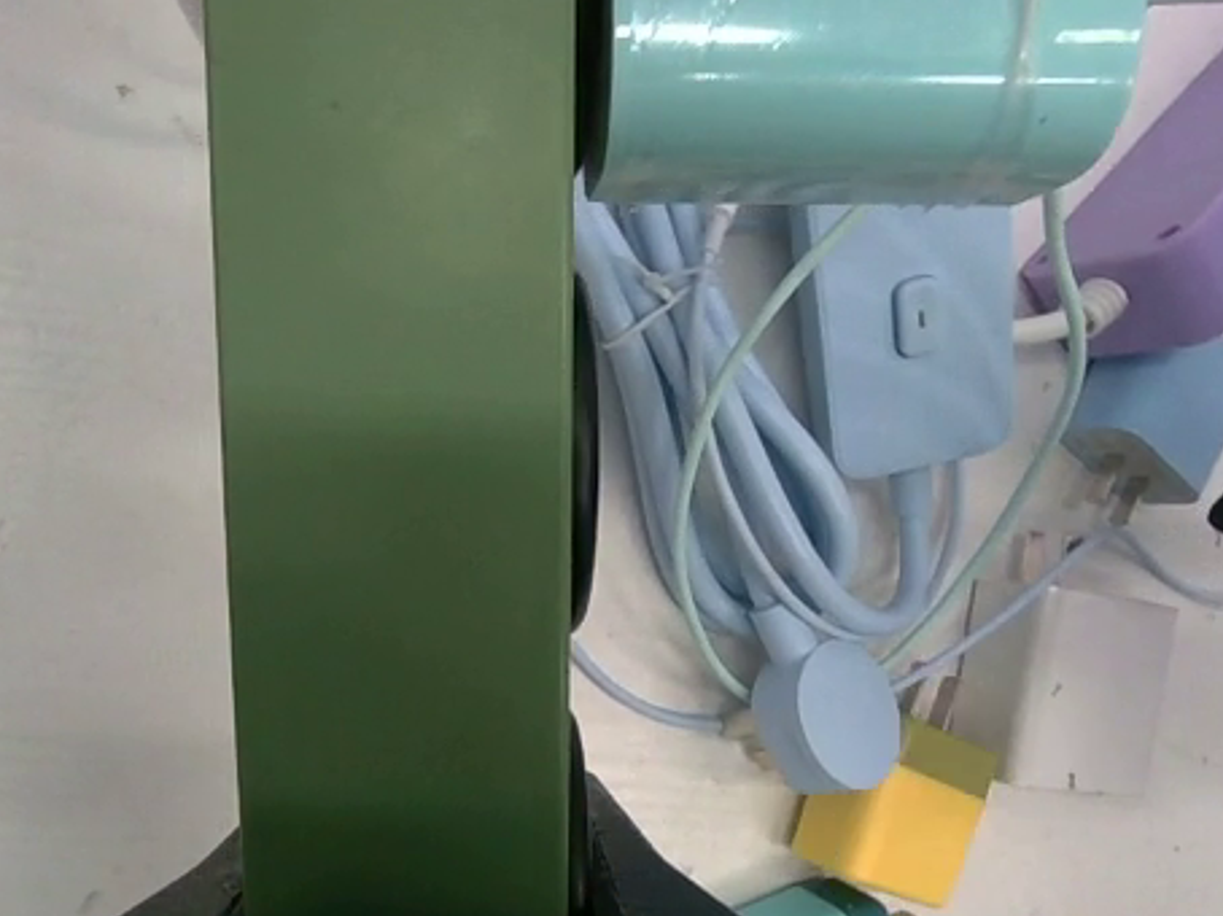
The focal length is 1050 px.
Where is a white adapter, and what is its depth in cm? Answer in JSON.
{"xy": [1097, 696], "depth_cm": 28.8}
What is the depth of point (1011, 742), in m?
0.28
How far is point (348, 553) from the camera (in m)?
0.08
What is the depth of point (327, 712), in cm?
8.5
